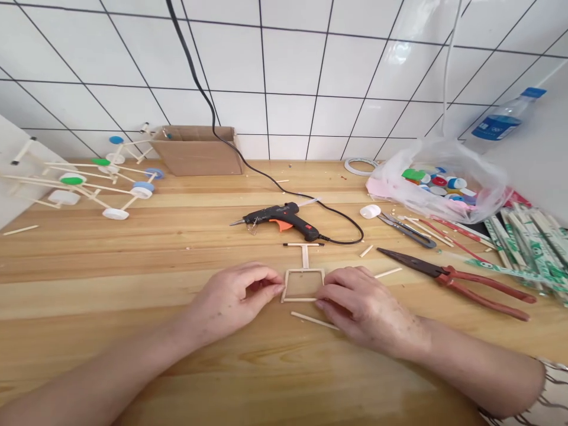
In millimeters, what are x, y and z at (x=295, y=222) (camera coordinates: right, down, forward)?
(22, 21, 316)

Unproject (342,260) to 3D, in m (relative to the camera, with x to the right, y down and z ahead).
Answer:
(0.093, 0.099, 0.284)

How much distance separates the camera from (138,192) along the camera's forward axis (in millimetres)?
378

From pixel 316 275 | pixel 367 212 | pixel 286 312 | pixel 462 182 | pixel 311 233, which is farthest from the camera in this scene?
pixel 462 182

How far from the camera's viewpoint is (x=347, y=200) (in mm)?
388

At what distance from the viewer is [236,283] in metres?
0.188

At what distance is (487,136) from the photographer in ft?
1.200

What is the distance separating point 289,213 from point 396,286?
21.9 centimetres

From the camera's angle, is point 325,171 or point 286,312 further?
point 325,171

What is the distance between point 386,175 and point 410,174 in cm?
10.9

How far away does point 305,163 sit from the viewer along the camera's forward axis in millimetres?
487

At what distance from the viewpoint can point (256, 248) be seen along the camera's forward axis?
0.302 meters

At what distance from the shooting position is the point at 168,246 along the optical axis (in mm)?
310

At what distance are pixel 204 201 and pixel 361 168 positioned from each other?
1.276ft

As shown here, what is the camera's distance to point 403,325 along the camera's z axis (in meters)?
0.170

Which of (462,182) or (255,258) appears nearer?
(255,258)

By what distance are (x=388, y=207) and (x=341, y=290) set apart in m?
0.261

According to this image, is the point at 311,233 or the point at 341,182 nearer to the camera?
the point at 311,233

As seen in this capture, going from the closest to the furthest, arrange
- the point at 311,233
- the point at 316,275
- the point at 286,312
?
1. the point at 286,312
2. the point at 316,275
3. the point at 311,233

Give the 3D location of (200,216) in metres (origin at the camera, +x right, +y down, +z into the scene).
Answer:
(-0.152, 0.009, 0.355)

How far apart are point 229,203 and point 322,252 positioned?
218 millimetres

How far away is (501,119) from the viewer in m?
0.342

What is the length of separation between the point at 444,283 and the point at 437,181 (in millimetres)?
318
